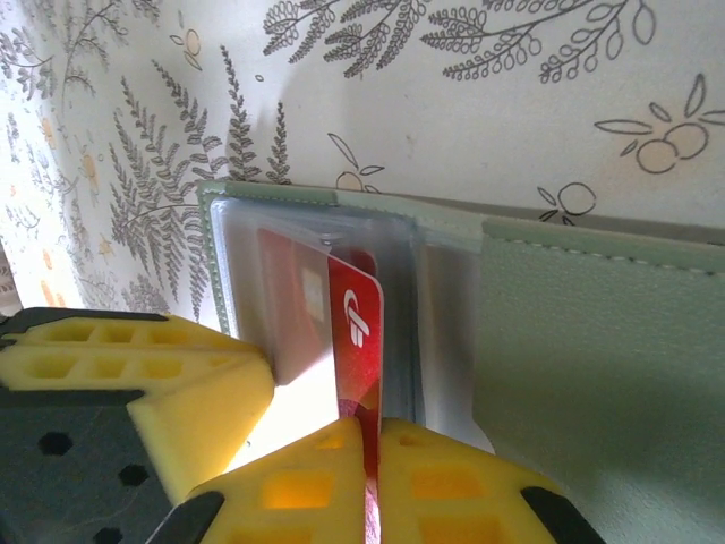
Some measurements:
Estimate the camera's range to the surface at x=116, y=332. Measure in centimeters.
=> 12.4 cm.
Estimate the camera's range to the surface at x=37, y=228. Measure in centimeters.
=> 33.5 cm.
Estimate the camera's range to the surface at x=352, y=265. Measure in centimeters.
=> 9.0 cm.
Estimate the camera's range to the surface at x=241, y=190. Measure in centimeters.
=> 13.6 cm.
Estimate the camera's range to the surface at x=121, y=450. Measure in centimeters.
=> 9.6 cm.
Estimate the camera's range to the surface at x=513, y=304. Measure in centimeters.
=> 7.8 cm.
